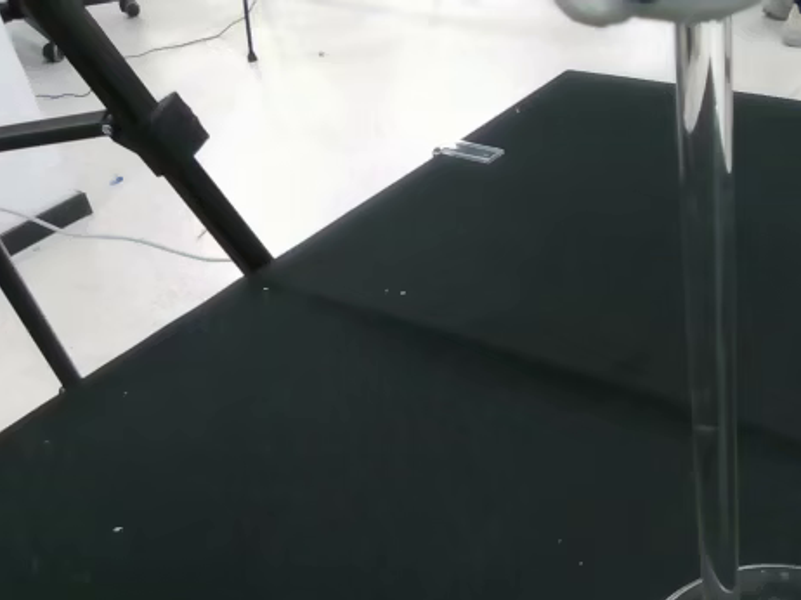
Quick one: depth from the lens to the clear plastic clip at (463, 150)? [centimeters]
71.0 centimeters
